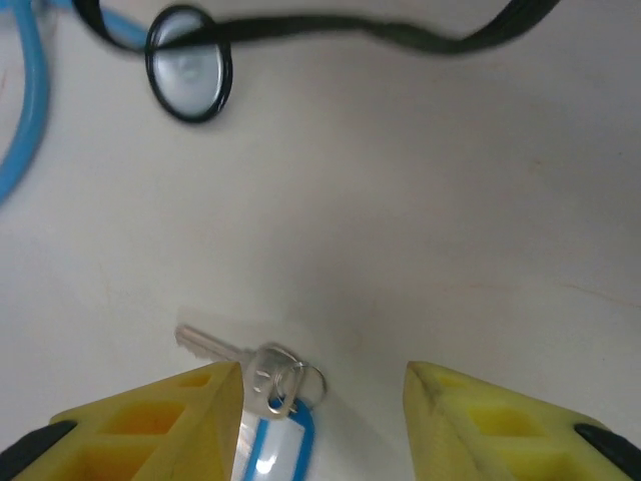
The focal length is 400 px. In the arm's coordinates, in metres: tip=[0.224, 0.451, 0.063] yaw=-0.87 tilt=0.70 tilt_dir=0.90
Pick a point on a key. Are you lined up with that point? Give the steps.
Key: pixel (261, 365)
Going straight down, the gripper lands at: (345, 364)
Error right in the image ≈ -0.031 m
Error up in the image ≈ -0.001 m
Image right, in the arm's axes = (cos(yaw), sin(yaw)) = (cos(-0.87), sin(-0.87)) = (0.645, -0.764)
Image up, in the arm's axes = (-sin(yaw), cos(yaw)) = (0.764, 0.645)
Move = error right × image right + error up × image up = -0.031 × (0.645, -0.764) + (-0.001) × (0.764, 0.645) = (-0.021, 0.023) m
New position = tip + move = (0.224, 0.451) + (-0.021, 0.023) = (0.203, 0.474) m
Length of the move = √((-0.021)² + 0.023²) = 0.031 m
Lined up (within 0.02 m)? 0.031 ≥ 0.02, so no
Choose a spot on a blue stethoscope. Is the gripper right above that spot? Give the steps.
Blue stethoscope: pixel (181, 75)
Going straight down, the gripper lands at: (345, 364)
Error right in the image ≈ -0.067 m
Error up in the image ≈ 0.115 m
Image right, in the arm's axes = (cos(yaw), sin(yaw)) = (cos(-0.87), sin(-0.87)) = (0.645, -0.764)
Image up, in the arm's axes = (-sin(yaw), cos(yaw)) = (0.764, 0.645)
Move = error right × image right + error up × image up = -0.067 × (0.645, -0.764) + 0.115 × (0.764, 0.645) = (0.045, 0.125) m
New position = tip + move = (0.224, 0.451) + (0.045, 0.125) = (0.269, 0.576) m
Length of the move = √(0.045² + 0.125²) = 0.133 m
Lined up (within 0.02 m)? 0.133 ≥ 0.02, so no
